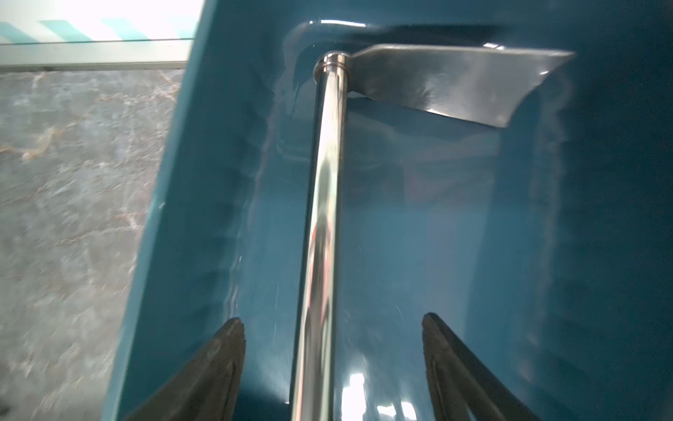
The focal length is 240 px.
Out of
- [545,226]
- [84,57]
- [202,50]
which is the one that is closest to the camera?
[202,50]

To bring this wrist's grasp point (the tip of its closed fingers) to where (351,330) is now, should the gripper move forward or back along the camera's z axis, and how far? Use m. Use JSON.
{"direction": "forward", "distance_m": 0.081}

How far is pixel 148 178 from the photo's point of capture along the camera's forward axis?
0.20m

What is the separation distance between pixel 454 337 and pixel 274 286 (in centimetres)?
13.3

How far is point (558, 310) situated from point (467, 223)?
0.07 meters

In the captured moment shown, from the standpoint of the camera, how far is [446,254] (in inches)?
6.83

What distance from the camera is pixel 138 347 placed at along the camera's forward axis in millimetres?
121

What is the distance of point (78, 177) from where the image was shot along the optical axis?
0.675ft

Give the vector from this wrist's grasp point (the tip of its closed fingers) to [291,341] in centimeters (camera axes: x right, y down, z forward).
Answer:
(-3.1, 4.5, 8.3)

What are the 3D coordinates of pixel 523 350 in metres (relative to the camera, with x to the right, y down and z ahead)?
(0.131, 0.092, 0.160)

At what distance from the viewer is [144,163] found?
0.20 meters

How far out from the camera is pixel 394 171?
0.18m

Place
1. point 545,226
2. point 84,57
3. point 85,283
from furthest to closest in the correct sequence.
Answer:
point 84,57
point 85,283
point 545,226

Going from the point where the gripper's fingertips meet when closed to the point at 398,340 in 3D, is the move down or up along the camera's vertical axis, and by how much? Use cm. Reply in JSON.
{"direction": "down", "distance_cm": 4.1}

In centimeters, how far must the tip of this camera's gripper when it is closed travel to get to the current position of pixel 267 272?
9.9

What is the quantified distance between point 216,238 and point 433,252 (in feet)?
0.51

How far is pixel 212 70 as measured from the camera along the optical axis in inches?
5.35

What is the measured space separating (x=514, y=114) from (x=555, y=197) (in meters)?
0.06

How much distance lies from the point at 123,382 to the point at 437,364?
147mm

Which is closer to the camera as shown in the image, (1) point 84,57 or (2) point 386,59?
(2) point 386,59

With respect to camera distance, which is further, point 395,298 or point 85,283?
point 85,283

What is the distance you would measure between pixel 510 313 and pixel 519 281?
0.02 m

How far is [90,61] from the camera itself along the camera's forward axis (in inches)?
8.66

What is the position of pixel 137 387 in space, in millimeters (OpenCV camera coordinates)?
(-102, 90, 124)

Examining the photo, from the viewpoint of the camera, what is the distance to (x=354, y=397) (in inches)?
6.75

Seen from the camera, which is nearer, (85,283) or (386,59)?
(386,59)

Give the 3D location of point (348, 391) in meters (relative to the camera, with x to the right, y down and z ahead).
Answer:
(0.012, 0.126, 0.172)
